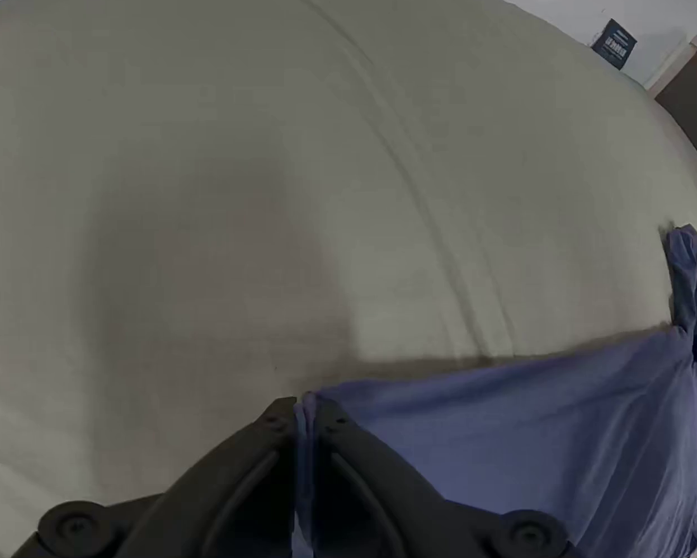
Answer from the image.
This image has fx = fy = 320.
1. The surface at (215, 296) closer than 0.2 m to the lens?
Yes.
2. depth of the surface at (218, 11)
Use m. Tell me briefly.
0.208 m.
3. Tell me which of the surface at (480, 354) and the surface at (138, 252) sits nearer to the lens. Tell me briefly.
The surface at (138, 252) is the nearer one.
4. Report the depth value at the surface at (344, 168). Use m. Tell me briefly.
The surface at (344, 168) sits about 0.166 m away.
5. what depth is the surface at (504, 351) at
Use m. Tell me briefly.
Close to 0.155 m.
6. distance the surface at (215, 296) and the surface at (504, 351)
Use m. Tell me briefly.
0.146 m or so.
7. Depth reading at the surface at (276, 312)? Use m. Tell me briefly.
Depth: 0.132 m.
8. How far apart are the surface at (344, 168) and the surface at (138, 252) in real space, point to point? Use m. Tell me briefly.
Close to 0.114 m.
